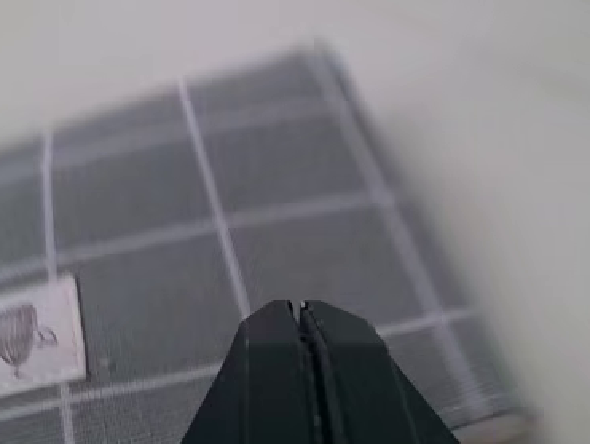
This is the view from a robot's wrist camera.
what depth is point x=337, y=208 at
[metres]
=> Point x=337, y=208 sits about 0.161 metres away.
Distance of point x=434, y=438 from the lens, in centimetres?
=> Estimated at 6.5 centimetres.
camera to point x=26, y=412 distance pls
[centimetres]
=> It's 12.7 centimetres away.
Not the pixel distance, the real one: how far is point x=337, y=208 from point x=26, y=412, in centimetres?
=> Roughly 8.8 centimetres.
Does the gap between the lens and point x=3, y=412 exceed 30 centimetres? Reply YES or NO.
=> NO
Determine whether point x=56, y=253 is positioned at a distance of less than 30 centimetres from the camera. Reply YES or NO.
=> YES
